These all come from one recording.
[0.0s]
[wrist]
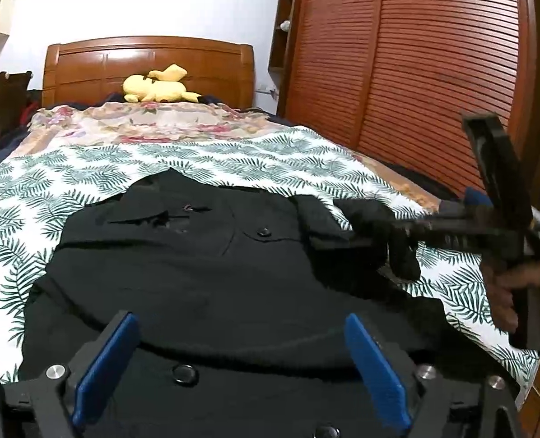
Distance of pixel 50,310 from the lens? 22.0 cm
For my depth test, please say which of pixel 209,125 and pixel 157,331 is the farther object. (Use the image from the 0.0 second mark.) pixel 209,125
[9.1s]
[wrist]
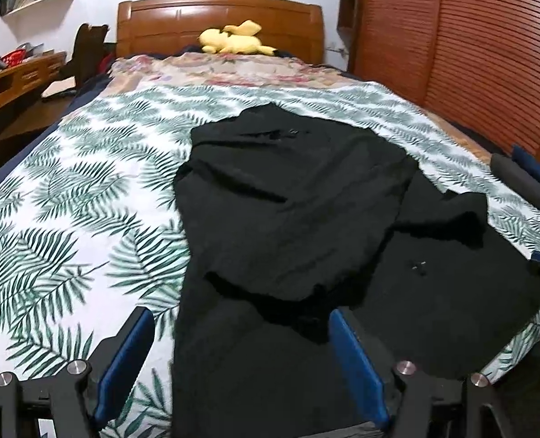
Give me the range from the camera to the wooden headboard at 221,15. 148.4 cm
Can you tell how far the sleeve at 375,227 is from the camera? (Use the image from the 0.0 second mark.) 32.4 cm
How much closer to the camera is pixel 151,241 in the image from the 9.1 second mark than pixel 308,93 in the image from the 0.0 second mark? 119.2 cm
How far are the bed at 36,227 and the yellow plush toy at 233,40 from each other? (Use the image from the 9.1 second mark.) 163.2 cm
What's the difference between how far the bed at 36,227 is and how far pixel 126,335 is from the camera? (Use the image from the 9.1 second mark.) 18.9 cm
